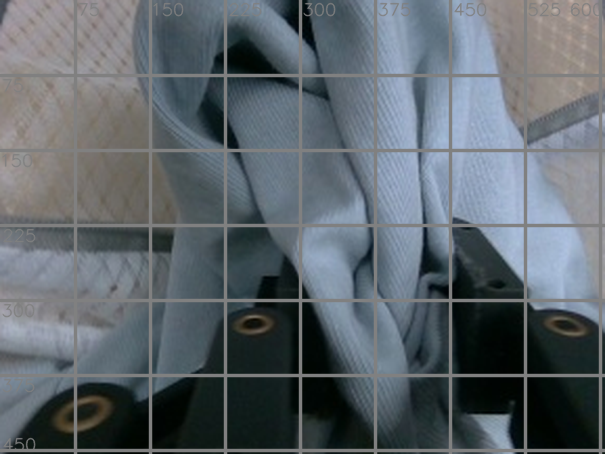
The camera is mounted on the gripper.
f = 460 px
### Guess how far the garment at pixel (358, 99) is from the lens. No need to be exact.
about 8cm

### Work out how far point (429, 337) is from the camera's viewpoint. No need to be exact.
about 8cm

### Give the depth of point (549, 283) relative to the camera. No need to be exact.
about 11cm

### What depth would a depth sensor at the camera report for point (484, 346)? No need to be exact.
about 7cm

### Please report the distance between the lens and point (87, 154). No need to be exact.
about 16cm

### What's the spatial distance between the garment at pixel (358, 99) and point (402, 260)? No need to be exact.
about 3cm

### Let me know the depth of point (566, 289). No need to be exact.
about 12cm

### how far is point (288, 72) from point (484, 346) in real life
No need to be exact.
about 6cm

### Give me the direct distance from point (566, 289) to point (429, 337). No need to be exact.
about 6cm

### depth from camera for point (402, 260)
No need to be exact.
about 8cm

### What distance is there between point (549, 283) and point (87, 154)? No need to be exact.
about 15cm

